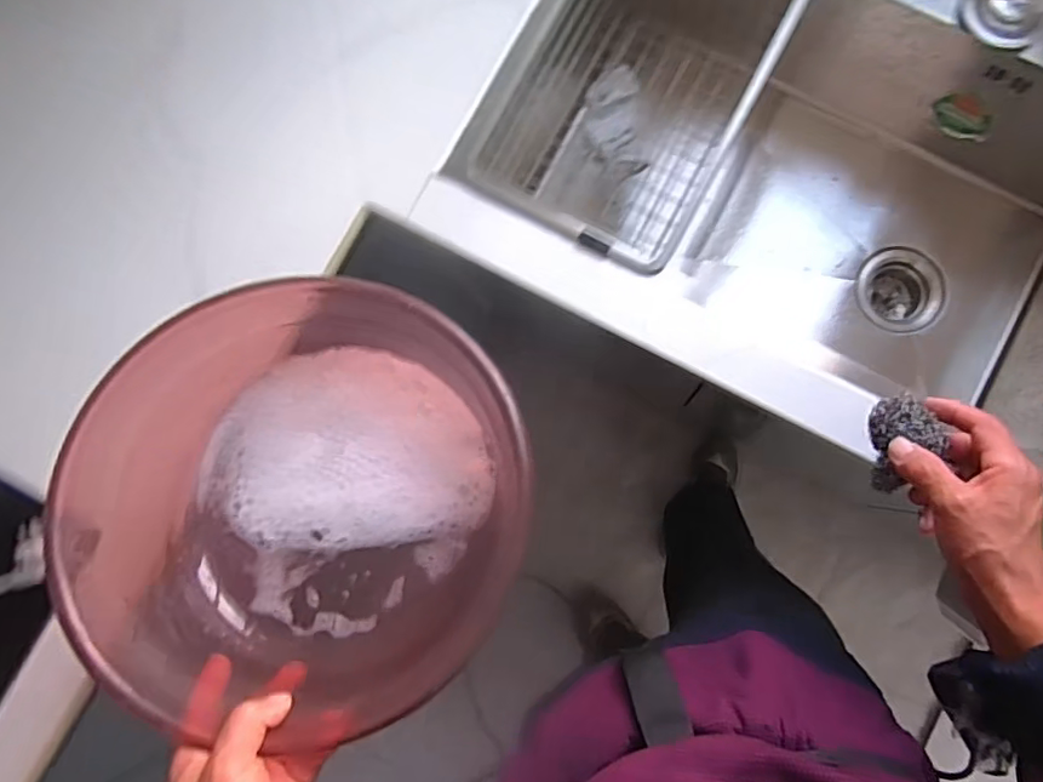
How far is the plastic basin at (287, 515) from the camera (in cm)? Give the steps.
Edge pixels: (44, 515), (531, 515)
Physical size ≈ 36.4 cm
Size in pixels = 531 − 44 = 487 px
Focal length ≈ 680 px
Distance = focal length × physical size ÷ size in pixels = 680 × 36.4 ÷ 487 = 50.8 cm
